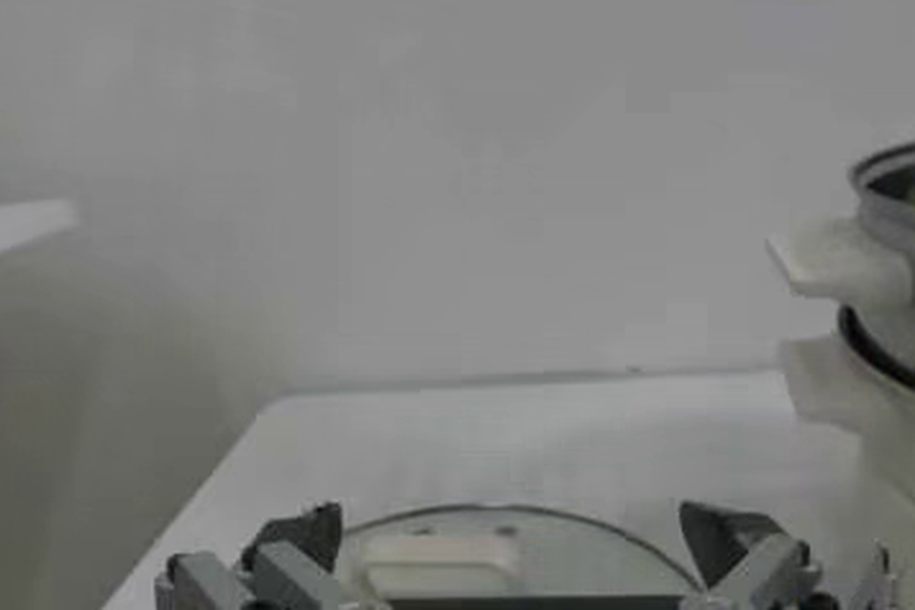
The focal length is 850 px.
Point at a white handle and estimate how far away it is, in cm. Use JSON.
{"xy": [834, 265], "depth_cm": 34.9}
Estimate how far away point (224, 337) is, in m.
0.79
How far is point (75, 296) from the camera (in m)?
0.80
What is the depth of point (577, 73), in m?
0.68
